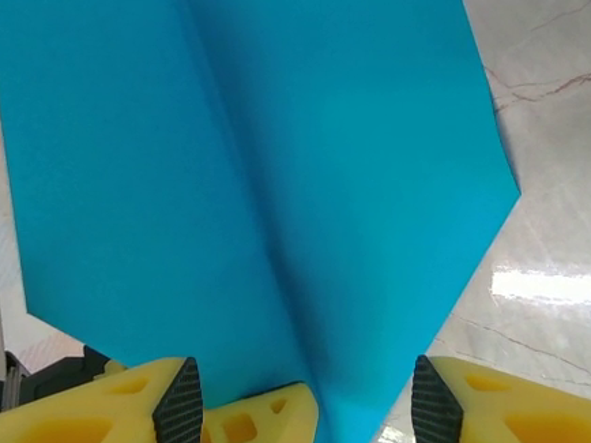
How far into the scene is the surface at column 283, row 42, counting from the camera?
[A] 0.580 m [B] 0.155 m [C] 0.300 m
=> B
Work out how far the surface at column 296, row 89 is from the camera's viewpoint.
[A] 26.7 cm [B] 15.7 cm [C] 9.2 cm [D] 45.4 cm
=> B
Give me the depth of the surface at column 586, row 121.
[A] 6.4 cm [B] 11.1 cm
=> B
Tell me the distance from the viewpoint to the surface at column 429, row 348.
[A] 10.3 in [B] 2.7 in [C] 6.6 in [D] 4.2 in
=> C
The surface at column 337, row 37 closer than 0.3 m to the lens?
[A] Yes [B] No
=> A
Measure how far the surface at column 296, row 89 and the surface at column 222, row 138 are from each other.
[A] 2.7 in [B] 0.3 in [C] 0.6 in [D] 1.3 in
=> D
